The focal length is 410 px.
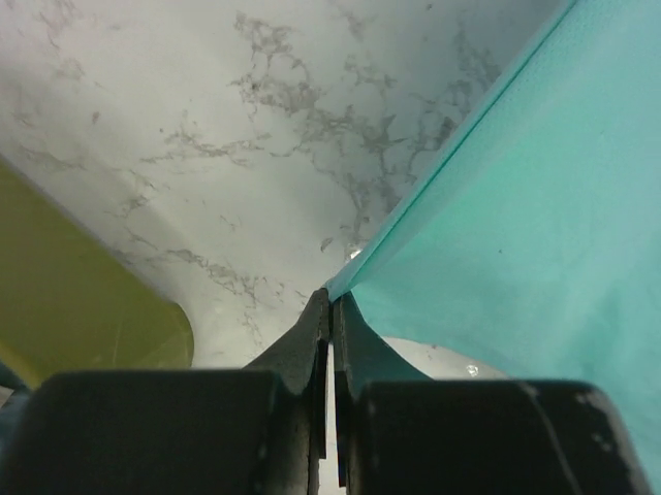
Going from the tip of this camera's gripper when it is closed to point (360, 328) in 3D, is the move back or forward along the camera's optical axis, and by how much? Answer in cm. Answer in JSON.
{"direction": "back", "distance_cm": 4.5}

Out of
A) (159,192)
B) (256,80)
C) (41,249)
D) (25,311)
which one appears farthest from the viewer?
(159,192)

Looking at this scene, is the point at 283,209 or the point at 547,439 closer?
the point at 547,439

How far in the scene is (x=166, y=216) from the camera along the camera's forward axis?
354 millimetres

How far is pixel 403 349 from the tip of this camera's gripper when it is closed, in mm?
212

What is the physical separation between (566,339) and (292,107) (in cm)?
26.8

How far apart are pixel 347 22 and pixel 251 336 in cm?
27.1

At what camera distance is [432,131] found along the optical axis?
0.31m

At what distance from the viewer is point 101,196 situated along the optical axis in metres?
0.36

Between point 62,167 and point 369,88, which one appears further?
point 62,167

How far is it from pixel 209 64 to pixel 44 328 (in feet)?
0.75

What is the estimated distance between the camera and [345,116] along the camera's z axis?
0.32 meters

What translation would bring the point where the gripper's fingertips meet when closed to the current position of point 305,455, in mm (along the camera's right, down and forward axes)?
(-3, 13, -87)

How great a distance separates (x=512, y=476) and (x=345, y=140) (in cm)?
31.0

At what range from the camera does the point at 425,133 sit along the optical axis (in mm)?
312

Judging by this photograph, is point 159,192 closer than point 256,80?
No

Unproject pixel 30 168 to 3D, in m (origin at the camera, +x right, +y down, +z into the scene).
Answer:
(-0.279, -0.074, 0.366)

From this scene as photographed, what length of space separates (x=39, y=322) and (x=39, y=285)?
35 millimetres

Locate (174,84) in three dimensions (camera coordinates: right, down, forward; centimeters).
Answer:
(-13.5, -13.7, 33.4)

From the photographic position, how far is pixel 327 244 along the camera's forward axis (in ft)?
1.11

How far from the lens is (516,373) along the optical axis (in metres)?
0.30

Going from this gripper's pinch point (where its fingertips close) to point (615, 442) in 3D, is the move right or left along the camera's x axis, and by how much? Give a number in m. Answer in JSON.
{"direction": "right", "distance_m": 0.023}

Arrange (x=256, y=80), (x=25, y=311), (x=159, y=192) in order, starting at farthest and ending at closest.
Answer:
(x=159, y=192), (x=256, y=80), (x=25, y=311)

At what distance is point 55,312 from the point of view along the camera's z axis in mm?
239

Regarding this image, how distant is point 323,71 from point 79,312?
0.24m

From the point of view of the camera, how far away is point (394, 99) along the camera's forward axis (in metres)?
0.31

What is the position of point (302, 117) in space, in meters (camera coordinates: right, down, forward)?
(-0.027, -0.106, 0.323)
